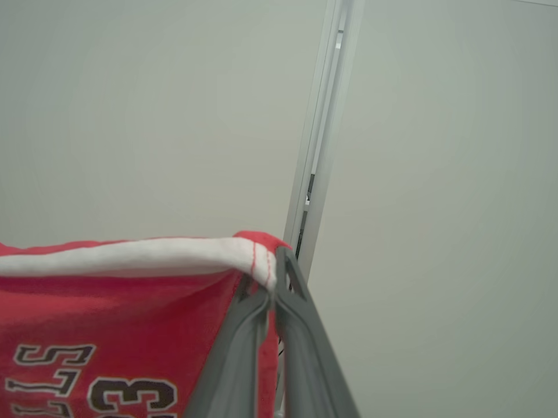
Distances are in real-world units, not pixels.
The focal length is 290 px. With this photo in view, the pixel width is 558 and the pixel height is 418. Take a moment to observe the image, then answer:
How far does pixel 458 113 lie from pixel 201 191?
0.583m

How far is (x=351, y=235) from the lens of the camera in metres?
0.645

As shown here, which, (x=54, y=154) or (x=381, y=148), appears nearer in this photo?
(x=381, y=148)

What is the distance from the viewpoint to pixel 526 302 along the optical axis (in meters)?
0.585

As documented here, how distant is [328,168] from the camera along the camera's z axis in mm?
656

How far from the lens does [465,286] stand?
0.606 metres

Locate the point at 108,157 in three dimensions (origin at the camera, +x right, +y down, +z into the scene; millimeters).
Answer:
(-430, -131, 714)

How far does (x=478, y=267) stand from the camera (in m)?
0.603

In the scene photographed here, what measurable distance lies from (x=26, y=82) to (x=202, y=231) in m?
0.624

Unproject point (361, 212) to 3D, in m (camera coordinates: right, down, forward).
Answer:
(0.181, 0.007, 0.643)

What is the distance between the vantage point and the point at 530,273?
23.07 inches

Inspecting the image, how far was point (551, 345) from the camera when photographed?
574mm

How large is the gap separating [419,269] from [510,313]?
0.204 meters

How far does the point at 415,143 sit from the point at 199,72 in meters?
0.517

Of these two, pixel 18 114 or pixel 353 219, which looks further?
pixel 18 114

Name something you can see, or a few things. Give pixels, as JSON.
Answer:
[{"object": "garment", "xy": [72, 314]}]

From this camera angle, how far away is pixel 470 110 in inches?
23.95
